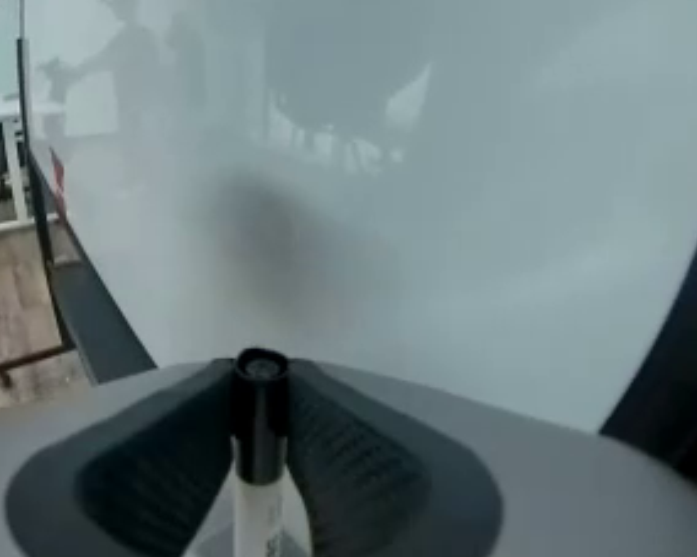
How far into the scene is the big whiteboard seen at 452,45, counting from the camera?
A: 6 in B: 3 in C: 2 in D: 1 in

B: 3 in

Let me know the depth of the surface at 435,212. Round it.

4 in

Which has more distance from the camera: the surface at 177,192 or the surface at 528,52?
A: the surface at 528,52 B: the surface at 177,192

B: the surface at 177,192

